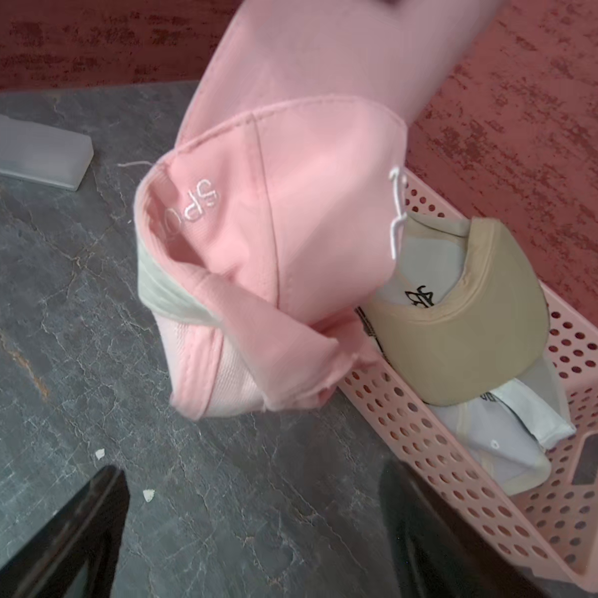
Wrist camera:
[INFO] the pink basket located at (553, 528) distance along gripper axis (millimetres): 103
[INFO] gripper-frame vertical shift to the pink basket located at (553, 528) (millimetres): down: 193
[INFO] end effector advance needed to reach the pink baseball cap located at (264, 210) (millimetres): 71
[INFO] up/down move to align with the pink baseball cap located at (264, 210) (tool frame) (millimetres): up: 55
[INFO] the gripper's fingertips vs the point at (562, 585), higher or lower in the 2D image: higher
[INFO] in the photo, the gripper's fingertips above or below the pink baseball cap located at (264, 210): below
